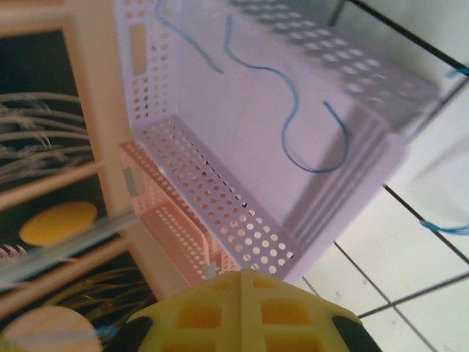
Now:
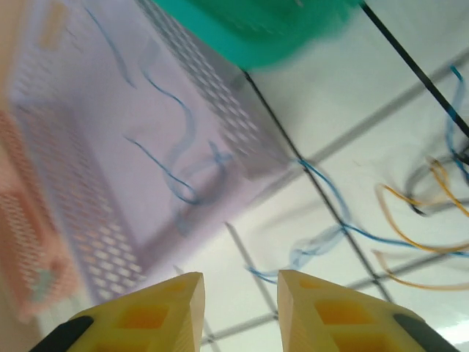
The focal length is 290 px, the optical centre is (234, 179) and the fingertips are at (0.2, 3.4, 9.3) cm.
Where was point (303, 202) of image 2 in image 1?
out of view
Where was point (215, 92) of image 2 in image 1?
[315, 41]
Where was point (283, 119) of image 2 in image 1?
[417, 29]
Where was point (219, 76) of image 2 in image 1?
[311, 21]
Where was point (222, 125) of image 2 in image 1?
[339, 78]
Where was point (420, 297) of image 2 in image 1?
out of view
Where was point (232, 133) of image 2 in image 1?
[354, 82]
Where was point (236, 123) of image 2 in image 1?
[353, 68]
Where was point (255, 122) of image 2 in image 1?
[374, 56]
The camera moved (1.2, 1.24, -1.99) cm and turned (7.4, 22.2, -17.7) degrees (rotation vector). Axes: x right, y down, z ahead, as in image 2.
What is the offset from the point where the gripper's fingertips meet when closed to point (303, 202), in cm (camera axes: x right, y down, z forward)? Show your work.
Match in image 1: out of view, so can't triangulate
Estimated depth ≈ 24.3 cm
Right of the camera = (x − centre x) × depth / focal length = (303 − 234) × 24.3 / 290 = 5.8 cm
Down from the camera = (y − centre y) × depth / focal length = (202 − 179) × 24.3 / 290 = 1.9 cm
From the fingertips = (right, down, depth) − fingertips = (5.8, 1.9, 24.3) − (0.2, 3.4, 9.3) = (5.6, -1.5, 15.0) cm
Would closing now pinch that exact spot? no
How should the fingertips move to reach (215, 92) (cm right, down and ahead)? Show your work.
Match in image 1: (315, 41)
Lens distortion: small
With the camera's turn undone = (315, 41) rotated by (-7.4, -22.2, 17.7) degrees = (230, 101)
Shift in x = 230 − 215 = 15 px
Pixels from centre = 230 − 234 = -4 px
Depth = (focal length × move right − pixels from centre × move ahead) / shift = (290 × 1.2 − (-4) × (-1.99)) / 15 = (348 − 7.96) / 15 = 340.04 / 15 = 22.7 cm
Right of the camera = (x − centre x) × depth / focal length = (215 − 234) × 22.7 / 290 = -1.5 cm
Down from the camera = (y − centre y) × depth / focal length = (92 − 179) × 22.7 / 290 = -6.8 cm
From the fingertips = (right, down, depth) − fingertips = (-1.5, -6.8, 22.7) − (0.2, 3.4, 9.3) = (-1.7, -10.2, 13.4) cm
Would closing now pinch that exact spot? no
